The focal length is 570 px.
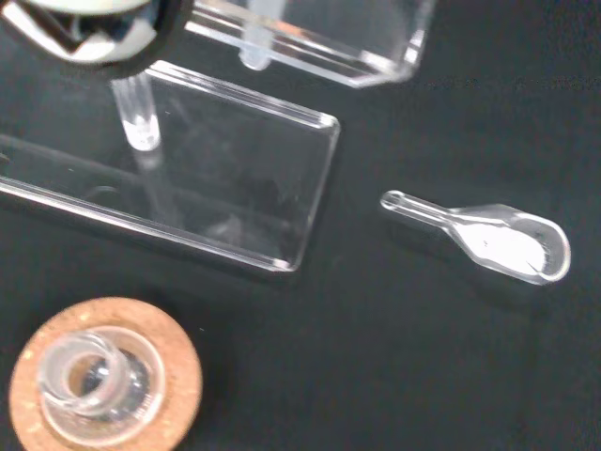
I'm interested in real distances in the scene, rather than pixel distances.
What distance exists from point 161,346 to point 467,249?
6.68 inches

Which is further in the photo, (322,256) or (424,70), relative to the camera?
(424,70)

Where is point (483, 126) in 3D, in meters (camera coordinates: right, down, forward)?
(0.108, -0.060, 0.345)

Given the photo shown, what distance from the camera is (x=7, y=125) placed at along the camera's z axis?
0.987 ft

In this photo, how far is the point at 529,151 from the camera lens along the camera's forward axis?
1.131 ft

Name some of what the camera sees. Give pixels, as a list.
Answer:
- clear plastic scoop (487,241)
- cork ring (100,395)

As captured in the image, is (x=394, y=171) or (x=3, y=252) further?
(x=394, y=171)

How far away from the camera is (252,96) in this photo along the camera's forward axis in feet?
1.074

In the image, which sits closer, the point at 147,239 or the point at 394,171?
the point at 147,239

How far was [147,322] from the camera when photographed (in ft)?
0.842

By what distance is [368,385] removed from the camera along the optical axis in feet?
0.954

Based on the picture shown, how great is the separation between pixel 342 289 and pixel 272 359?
5.1cm

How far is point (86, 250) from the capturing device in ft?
0.949

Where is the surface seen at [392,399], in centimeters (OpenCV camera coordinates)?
(4.5, 8.8, 29.1)

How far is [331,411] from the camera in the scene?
28.4 cm

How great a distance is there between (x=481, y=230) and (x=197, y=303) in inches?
6.18

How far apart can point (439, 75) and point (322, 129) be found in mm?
84

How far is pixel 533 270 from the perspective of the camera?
1.034 feet
